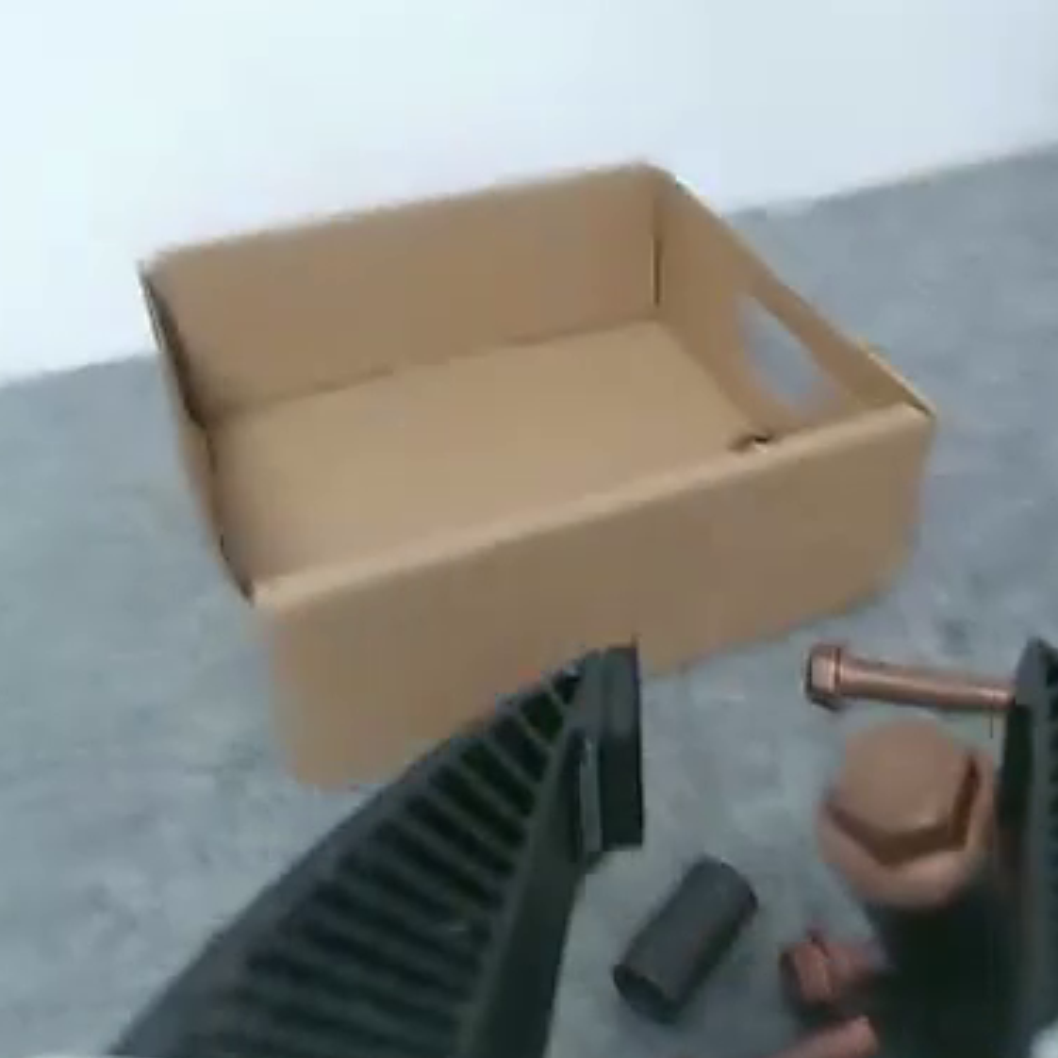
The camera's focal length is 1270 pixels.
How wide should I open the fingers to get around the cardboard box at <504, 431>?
20.6 cm
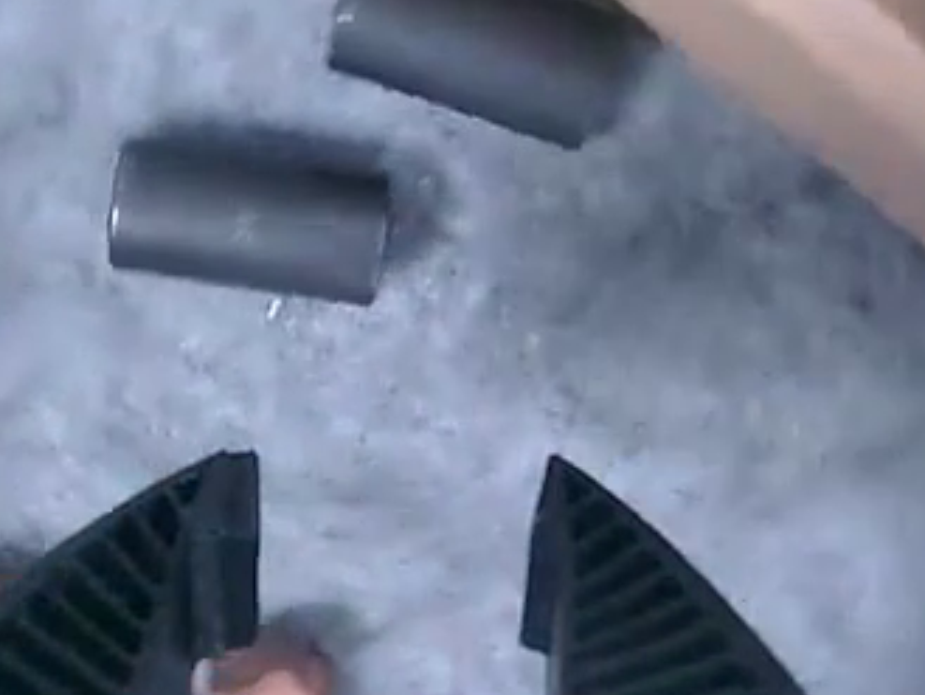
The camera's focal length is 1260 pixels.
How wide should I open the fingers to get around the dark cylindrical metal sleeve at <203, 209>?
1.6 cm
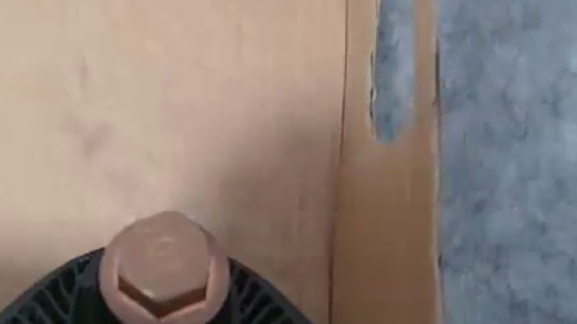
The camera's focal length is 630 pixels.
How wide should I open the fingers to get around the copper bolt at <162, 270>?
2.2 cm
